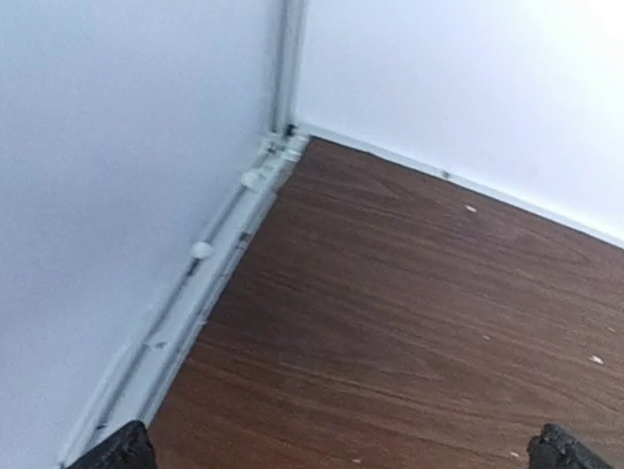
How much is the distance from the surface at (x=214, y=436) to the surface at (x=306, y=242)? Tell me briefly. Close to 193 mm.
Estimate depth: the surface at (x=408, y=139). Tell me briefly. About 517 mm.
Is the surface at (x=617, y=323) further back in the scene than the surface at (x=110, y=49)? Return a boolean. True
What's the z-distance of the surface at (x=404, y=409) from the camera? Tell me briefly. I'd say 329 mm.
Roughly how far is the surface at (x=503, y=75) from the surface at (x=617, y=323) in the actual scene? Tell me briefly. Roughly 291 mm in a straight line.
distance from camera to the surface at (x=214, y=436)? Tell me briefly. Depth: 298 mm.
